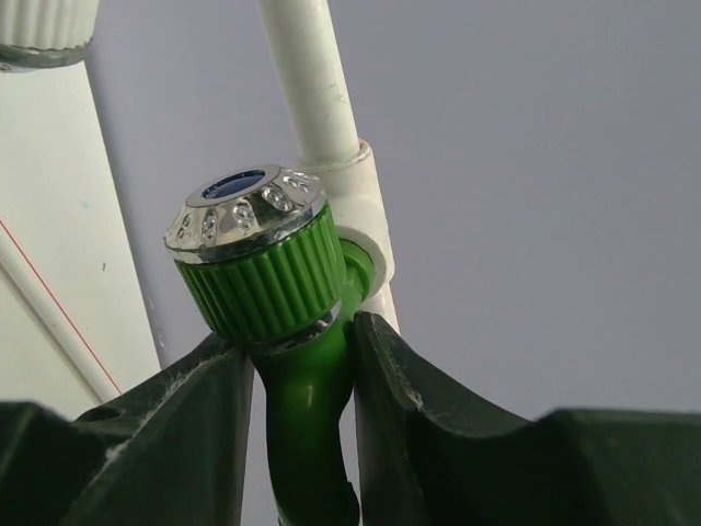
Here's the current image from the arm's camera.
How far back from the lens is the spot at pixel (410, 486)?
Looks like 7 cm.
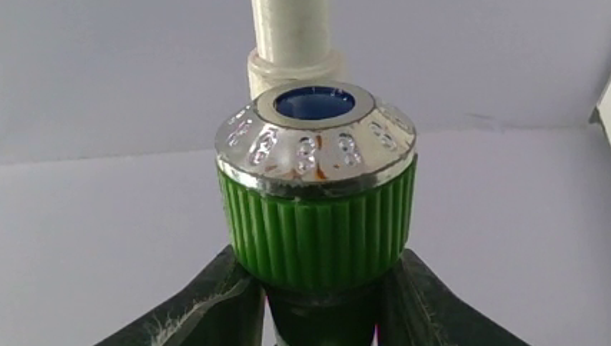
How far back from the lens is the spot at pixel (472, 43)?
Looks like 77 cm.
